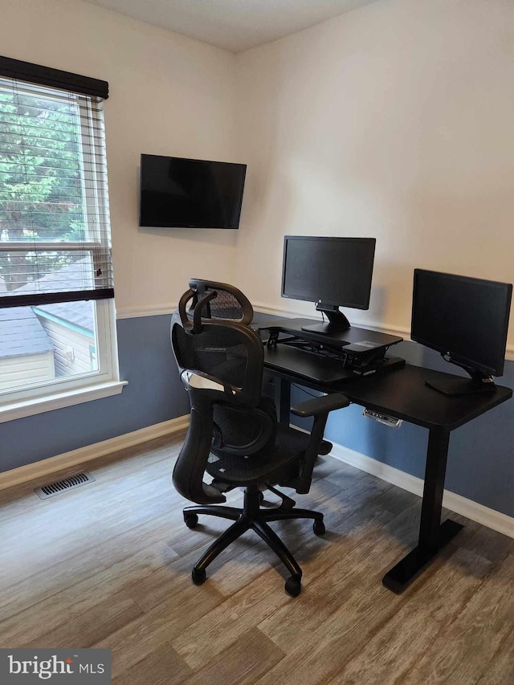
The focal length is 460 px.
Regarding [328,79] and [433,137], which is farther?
[328,79]

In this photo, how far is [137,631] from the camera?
164 cm

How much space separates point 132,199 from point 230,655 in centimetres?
238

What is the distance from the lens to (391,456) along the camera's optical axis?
2.61m

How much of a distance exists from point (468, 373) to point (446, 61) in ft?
4.75

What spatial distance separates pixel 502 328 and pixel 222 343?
1021 millimetres

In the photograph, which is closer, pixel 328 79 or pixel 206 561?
pixel 206 561

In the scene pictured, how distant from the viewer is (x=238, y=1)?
93.4 inches

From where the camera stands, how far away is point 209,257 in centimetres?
326

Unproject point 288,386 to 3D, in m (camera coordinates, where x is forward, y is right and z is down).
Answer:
(2.75, 0.19, 0.26)

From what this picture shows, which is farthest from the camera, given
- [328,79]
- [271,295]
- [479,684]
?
[271,295]

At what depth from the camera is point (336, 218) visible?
271cm

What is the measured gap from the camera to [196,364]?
171 centimetres

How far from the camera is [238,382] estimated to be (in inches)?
61.5

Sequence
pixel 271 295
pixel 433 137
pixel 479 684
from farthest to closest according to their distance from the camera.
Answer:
pixel 271 295 → pixel 433 137 → pixel 479 684

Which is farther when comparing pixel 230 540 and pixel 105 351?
pixel 105 351

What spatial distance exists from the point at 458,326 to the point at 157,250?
6.24ft

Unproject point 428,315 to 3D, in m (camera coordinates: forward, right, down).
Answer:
(2.09, 0.78, -0.12)

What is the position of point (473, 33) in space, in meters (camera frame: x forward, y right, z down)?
(2.03, 0.96, -1.37)

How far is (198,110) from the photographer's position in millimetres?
2992

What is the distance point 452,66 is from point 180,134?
161 centimetres

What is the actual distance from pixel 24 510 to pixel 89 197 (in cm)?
172

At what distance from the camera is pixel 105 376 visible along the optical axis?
9.55 ft
